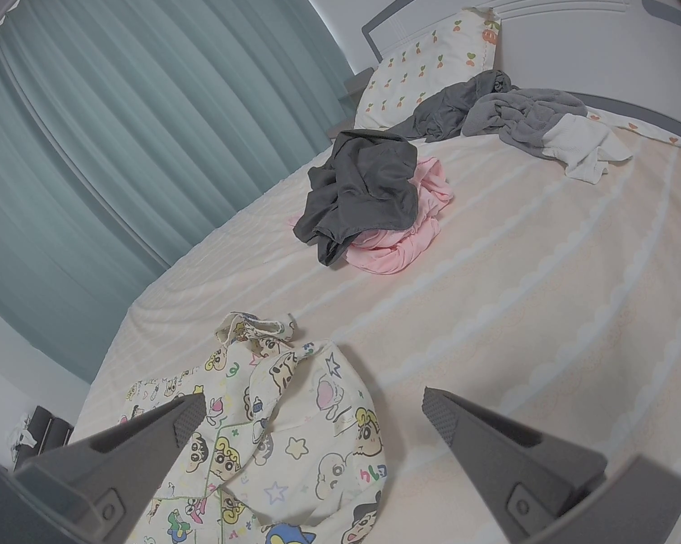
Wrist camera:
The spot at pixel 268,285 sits 432 mm from the camera.
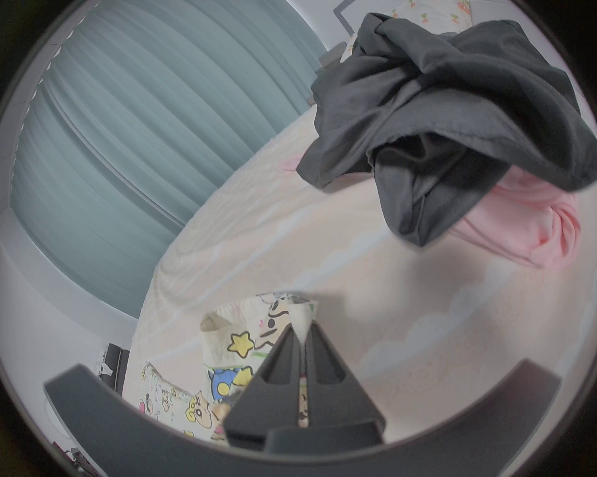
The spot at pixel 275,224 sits 207 mm from the camera.
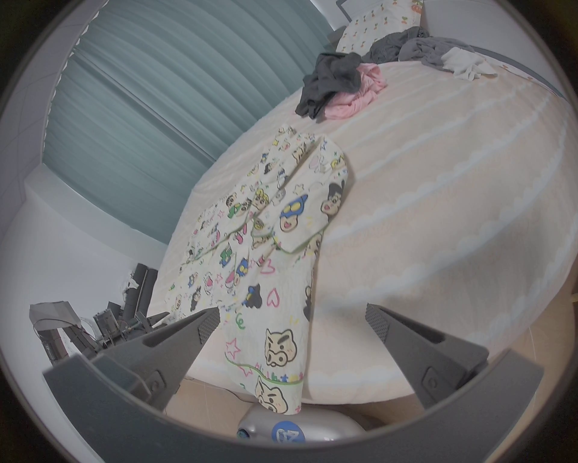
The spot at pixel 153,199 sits 1531 mm from the camera.
